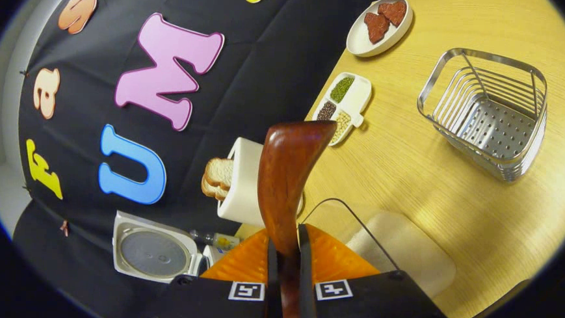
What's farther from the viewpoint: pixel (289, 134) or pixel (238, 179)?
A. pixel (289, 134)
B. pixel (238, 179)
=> B
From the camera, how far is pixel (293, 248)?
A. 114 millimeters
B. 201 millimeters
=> A
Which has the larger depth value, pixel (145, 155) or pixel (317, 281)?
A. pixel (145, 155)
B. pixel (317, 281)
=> A
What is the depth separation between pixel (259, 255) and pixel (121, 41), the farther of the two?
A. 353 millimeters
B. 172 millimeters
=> A
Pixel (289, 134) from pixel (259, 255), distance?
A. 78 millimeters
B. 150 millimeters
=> A
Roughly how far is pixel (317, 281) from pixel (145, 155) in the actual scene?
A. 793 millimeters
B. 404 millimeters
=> A
